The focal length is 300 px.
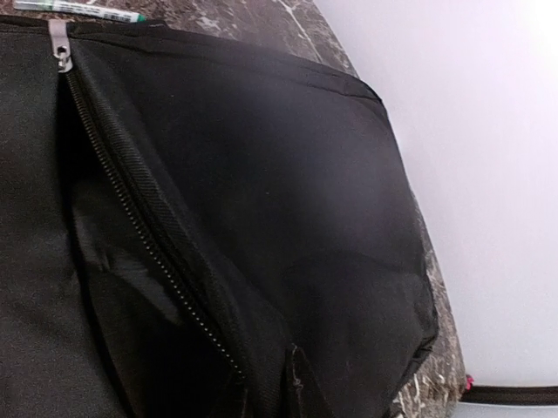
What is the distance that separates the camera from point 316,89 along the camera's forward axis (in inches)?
8.69

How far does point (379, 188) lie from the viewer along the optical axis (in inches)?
9.54

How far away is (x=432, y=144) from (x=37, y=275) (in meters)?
0.490

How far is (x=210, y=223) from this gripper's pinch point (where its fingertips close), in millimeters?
71

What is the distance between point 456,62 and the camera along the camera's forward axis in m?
0.335

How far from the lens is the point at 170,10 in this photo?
25.8cm

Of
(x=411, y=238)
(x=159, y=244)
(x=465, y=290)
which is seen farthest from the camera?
(x=465, y=290)

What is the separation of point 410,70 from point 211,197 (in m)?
0.407

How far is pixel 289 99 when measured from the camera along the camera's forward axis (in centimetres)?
19.6

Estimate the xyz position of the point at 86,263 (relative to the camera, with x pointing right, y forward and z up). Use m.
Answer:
(-0.080, 0.112, -0.024)

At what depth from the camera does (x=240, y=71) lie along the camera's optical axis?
0.577 ft

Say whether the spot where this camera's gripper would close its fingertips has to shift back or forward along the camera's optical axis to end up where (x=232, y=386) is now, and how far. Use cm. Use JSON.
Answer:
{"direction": "back", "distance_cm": 2.5}

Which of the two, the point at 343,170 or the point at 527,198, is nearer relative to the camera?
the point at 343,170

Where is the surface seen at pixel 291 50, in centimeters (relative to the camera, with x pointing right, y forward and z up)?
(2.7, 34.9, 20.5)

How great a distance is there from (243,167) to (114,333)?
0.106 metres

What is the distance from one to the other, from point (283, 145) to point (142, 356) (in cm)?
14.1

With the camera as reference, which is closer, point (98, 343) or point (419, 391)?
point (98, 343)

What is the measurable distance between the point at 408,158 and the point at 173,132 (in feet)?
1.384

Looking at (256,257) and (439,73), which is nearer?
(256,257)

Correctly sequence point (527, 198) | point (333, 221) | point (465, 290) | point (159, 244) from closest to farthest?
1. point (159, 244)
2. point (333, 221)
3. point (527, 198)
4. point (465, 290)

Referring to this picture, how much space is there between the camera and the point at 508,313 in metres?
0.387

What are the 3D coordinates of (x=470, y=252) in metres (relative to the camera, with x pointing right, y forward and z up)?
(0.333, 0.420, -0.073)

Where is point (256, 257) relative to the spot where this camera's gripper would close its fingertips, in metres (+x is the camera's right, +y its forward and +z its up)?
(-0.008, 0.057, 0.028)

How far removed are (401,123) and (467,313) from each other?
14.52 inches

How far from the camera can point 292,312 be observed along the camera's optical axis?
154mm

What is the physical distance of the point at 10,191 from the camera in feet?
0.292

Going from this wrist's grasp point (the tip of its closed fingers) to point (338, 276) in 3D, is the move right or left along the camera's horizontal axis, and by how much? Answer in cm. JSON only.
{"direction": "right", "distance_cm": 4.3}
